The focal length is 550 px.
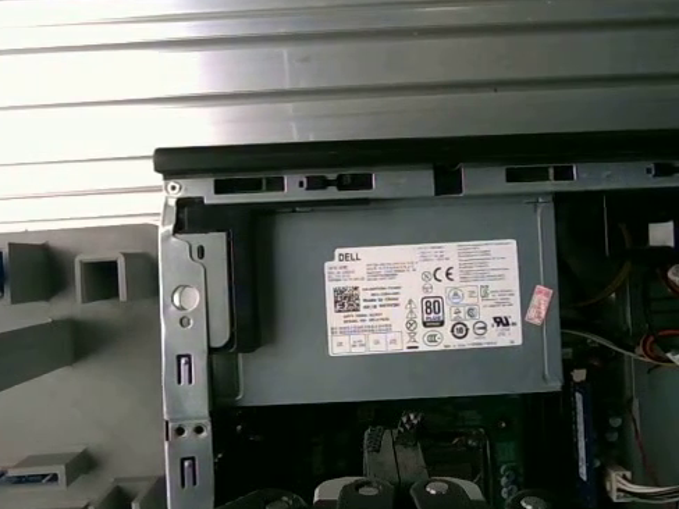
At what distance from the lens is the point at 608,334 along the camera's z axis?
1.168 ft

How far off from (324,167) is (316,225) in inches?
0.96

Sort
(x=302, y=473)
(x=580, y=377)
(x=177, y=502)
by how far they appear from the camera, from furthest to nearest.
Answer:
(x=302, y=473), (x=580, y=377), (x=177, y=502)

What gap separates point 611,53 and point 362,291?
0.282 metres

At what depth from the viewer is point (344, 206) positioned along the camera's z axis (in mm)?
218

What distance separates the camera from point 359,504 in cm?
10.7

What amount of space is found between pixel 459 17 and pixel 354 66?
81 millimetres

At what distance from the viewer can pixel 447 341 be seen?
0.218 m

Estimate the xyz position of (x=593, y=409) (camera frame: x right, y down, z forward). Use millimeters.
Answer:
(164, 100, 351)

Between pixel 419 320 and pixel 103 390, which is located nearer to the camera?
pixel 419 320

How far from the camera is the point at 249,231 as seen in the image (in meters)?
0.213

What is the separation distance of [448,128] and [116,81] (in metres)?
0.230

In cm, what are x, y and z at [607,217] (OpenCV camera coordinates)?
(11.1, -1.5, 22.3)

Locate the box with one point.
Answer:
(401, 314)

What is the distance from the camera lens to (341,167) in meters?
0.207

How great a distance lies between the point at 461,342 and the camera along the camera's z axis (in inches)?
8.59

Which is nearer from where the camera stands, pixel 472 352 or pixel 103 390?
pixel 472 352

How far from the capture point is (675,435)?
360mm
